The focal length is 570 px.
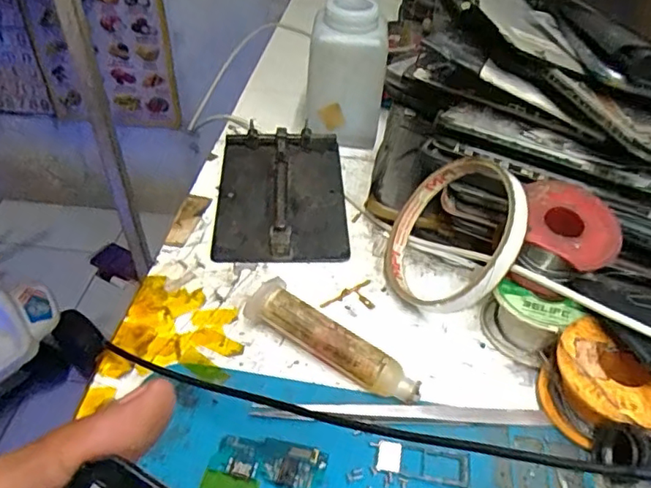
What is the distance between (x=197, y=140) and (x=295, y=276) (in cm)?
144.6

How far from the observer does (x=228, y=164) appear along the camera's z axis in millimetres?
387

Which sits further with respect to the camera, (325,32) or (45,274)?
(45,274)

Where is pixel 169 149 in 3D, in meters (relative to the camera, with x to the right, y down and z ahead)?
(-0.469, -0.284, 1.700)

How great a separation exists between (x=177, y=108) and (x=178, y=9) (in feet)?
0.861

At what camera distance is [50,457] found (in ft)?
0.424

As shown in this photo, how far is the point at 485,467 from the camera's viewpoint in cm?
23.7

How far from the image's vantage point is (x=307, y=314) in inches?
10.56

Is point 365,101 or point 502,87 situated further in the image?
point 365,101

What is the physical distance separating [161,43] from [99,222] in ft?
1.975

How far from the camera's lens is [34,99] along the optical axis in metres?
1.583

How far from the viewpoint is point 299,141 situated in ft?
1.315

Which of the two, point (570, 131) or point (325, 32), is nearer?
point (570, 131)

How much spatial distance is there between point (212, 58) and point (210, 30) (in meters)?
0.069

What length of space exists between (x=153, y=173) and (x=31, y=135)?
1.273 feet

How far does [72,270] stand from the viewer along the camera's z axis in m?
1.634

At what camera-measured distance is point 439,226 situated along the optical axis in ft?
1.085

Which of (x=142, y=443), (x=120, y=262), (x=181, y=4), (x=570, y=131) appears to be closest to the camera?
(x=142, y=443)

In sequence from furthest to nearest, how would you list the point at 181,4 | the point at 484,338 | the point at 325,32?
1. the point at 181,4
2. the point at 325,32
3. the point at 484,338

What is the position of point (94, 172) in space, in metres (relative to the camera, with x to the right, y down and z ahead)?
(-0.712, -0.220, 1.746)

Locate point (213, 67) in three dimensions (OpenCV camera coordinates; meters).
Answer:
(-0.285, -0.449, 1.438)

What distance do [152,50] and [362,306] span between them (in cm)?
136.0

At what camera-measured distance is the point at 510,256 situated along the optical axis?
0.258m
